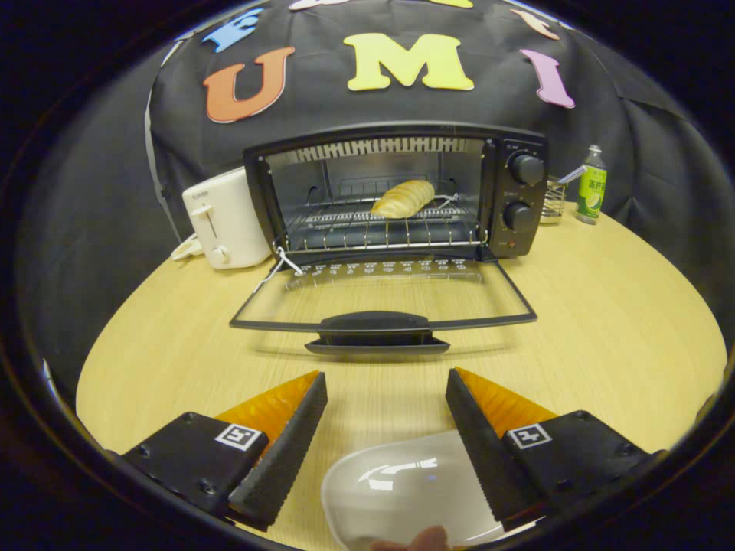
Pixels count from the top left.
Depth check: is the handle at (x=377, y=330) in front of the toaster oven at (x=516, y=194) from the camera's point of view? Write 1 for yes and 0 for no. 1
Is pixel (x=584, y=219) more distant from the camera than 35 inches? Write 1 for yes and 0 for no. 0
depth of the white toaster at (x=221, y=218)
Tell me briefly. It's about 11.5 inches away.
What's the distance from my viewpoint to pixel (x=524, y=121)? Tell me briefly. It's about 17.9 inches away.
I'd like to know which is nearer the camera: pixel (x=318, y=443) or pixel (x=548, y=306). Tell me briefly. Pixel (x=318, y=443) is the nearer one.
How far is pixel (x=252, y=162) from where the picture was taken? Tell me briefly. Close to 8.7 inches.
